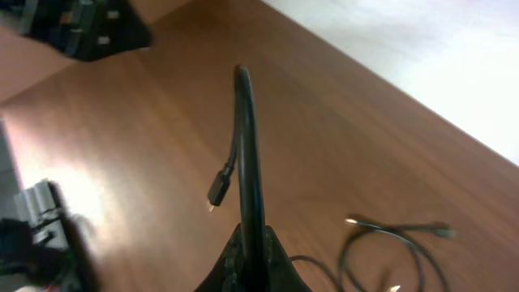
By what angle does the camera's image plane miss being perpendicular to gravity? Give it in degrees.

~30 deg

